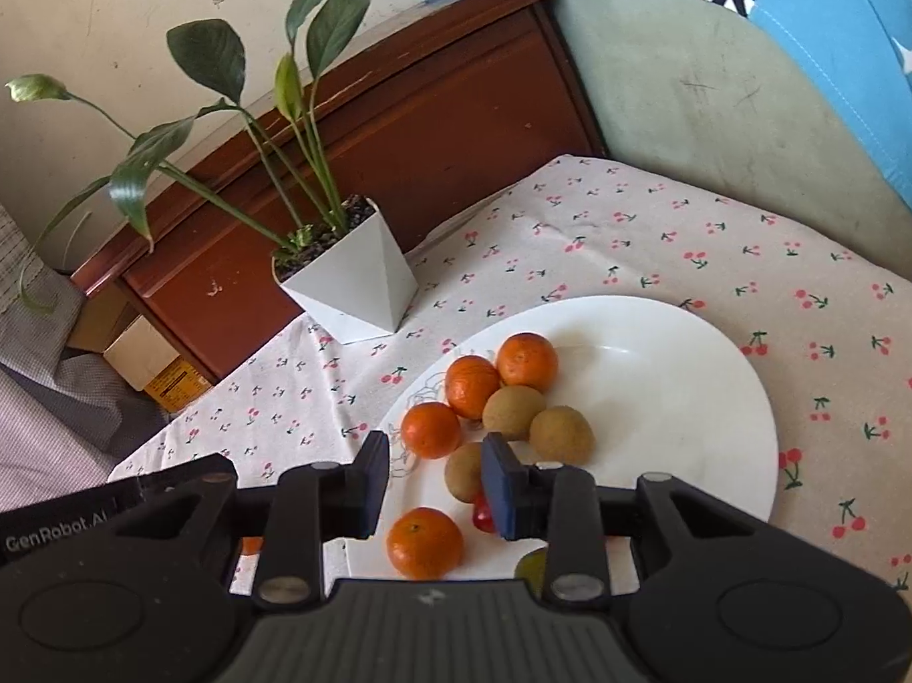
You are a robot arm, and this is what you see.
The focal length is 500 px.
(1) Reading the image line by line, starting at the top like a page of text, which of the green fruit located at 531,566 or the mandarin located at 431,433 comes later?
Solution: the green fruit
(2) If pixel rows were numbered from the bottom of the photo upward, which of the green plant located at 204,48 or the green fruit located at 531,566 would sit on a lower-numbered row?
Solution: the green fruit
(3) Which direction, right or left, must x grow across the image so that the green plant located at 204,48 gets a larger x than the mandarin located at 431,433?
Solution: left
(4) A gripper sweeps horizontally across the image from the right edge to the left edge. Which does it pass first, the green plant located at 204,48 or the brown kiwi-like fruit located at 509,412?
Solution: the brown kiwi-like fruit
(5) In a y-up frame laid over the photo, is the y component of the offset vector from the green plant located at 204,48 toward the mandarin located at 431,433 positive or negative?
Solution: negative
